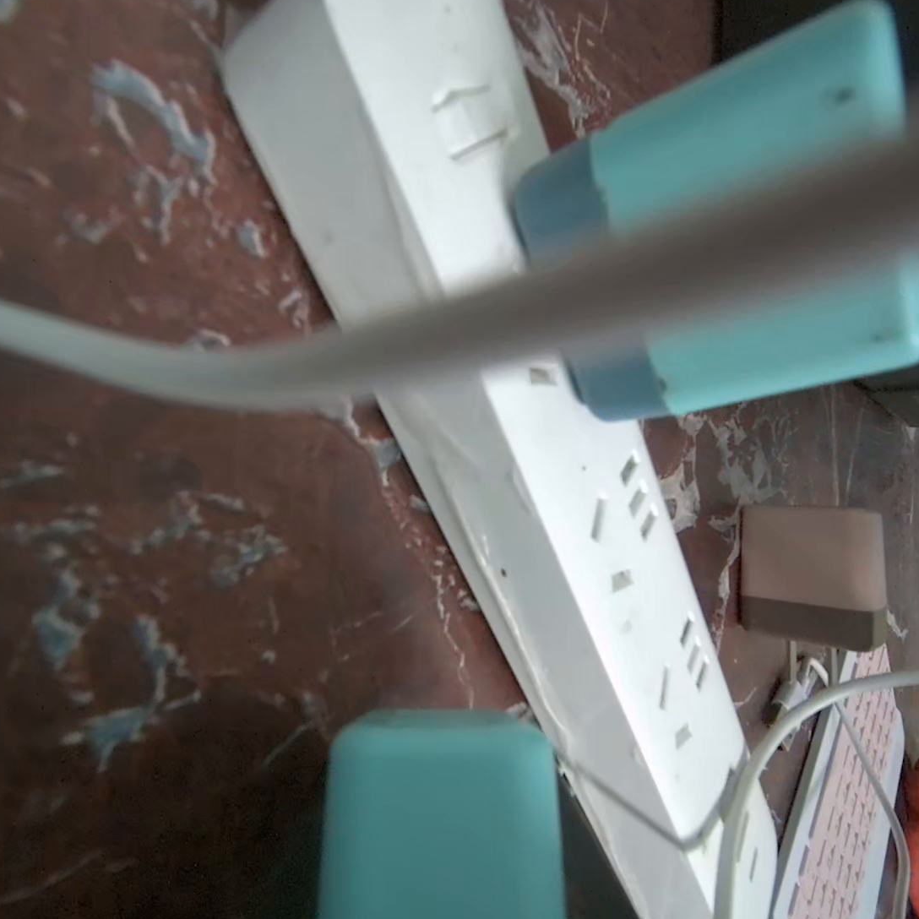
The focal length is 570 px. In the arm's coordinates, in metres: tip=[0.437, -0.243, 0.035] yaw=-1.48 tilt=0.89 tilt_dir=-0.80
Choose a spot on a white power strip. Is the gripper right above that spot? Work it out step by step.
White power strip: at (372, 73)
Spot straight below the gripper: (385, 747)
Offset right in the picture ~ -0.023 m
Offset up in the picture ~ 0.096 m
Picture right, in the arm's axes = (cos(yaw), sin(yaw)) = (cos(-1.48), sin(-1.48)) = (0.091, -0.996)
Picture up, in the arm's axes = (-sin(yaw), cos(yaw)) = (0.996, 0.091)
Move = offset right * picture right + offset up * picture up = -0.023 * (0.091, -0.996) + 0.096 * (0.996, 0.091) = (0.094, 0.032) m
Target = tip + move = (0.437, -0.243) + (0.094, 0.032) = (0.531, -0.211) m
Length of the move = sqrt(0.094**2 + 0.032**2) = 0.099 m
Lined up (within 0.02 m)? 0.099 >= 0.02, so no
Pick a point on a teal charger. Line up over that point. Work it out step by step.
Teal charger: at (805, 98)
Spot straight below the gripper: (385, 747)
Offset right in the picture ~ 0.005 m
Offset up in the picture ~ 0.086 m
Picture right, in the arm's axes = (cos(yaw), sin(yaw)) = (cos(-1.48), sin(-1.48)) = (0.091, -0.996)
Picture up, in the arm's axes = (-sin(yaw), cos(yaw)) = (0.996, 0.091)
Move = offset right * picture right + offset up * picture up = 0.005 * (0.091, -0.996) + 0.086 * (0.996, 0.091) = (0.086, 0.003) m
Target = tip + move = (0.437, -0.243) + (0.086, 0.003) = (0.523, -0.240) m
Length of the move = sqrt(0.086**2 + 0.003**2) = 0.086 m
Lined up to begin with (within 0.02 m)? 0.086 >= 0.02, so no
